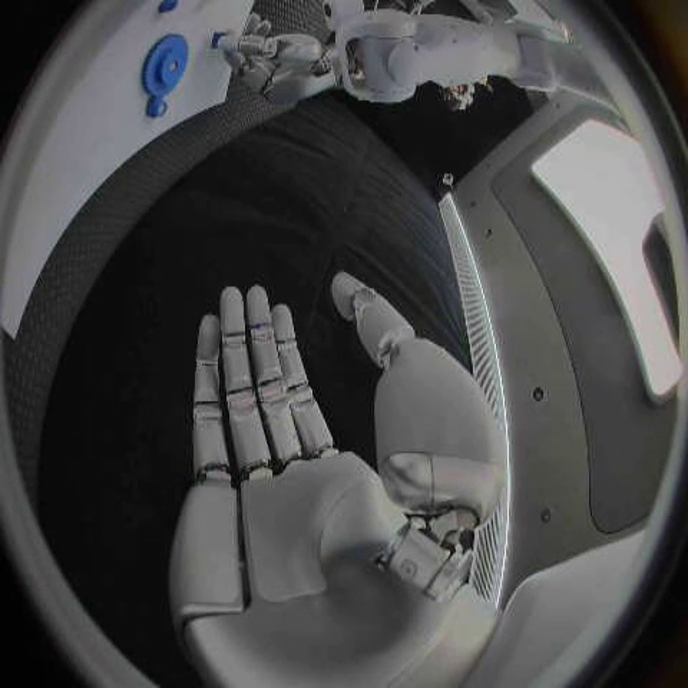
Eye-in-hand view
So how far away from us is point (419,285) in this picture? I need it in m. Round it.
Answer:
1.31 meters or so.
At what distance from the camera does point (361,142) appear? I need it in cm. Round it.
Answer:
159 centimeters from the camera.
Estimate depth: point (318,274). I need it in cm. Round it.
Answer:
The camera is 81 centimeters from point (318,274).
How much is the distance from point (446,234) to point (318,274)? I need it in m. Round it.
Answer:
Approximately 2.26 meters.
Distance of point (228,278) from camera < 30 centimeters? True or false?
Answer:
false
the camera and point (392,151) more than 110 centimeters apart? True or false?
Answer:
true
